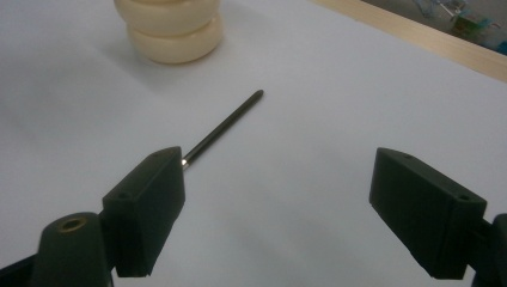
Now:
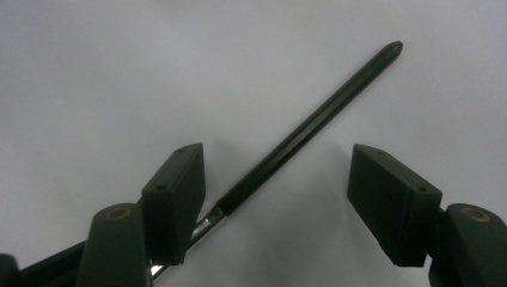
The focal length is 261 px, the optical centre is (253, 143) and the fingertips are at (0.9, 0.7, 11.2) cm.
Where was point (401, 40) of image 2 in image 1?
[263, 89]
